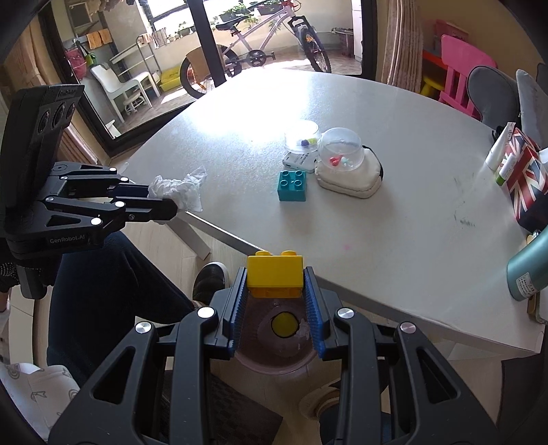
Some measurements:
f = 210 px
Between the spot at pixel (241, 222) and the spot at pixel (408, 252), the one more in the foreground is the spot at pixel (408, 252).
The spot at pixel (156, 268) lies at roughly 366mm from the camera.
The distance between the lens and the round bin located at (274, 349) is 518mm.
